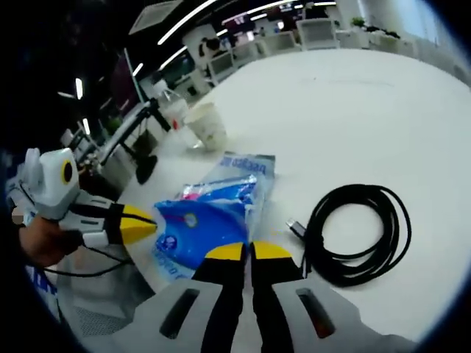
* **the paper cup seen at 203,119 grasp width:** 5.5 centimetres.
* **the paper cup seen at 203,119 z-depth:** 25.5 centimetres.
